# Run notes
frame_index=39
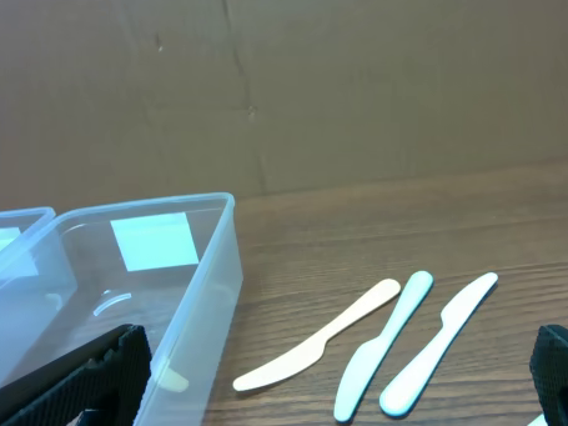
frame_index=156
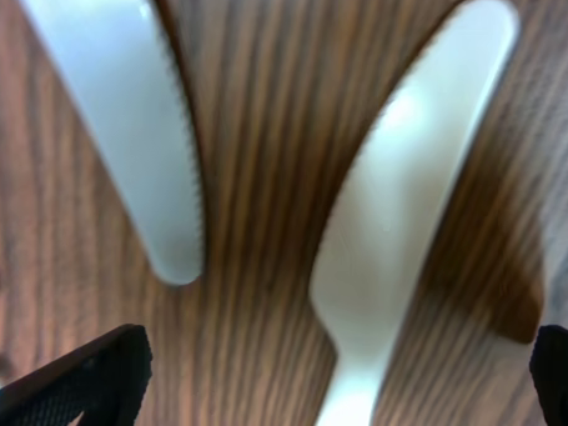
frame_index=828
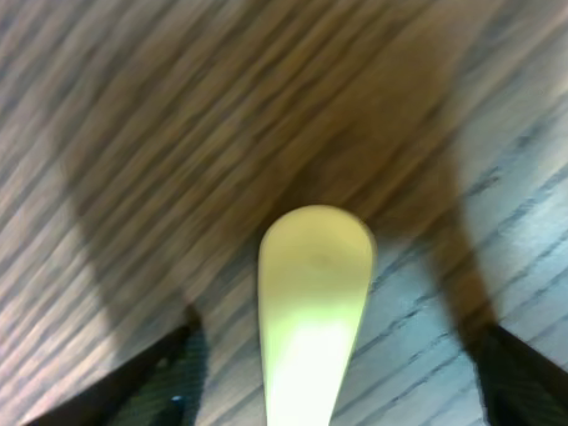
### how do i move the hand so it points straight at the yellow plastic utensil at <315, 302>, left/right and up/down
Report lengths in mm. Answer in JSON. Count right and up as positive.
{"right_mm": -4, "up_mm": 18}

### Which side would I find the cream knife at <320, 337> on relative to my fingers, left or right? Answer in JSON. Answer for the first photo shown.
{"result": "left"}

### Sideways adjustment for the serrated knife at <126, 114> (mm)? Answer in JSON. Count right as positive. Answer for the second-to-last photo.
{"right_mm": -44}

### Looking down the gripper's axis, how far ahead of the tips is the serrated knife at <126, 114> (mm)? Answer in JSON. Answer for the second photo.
{"result_mm": 14}

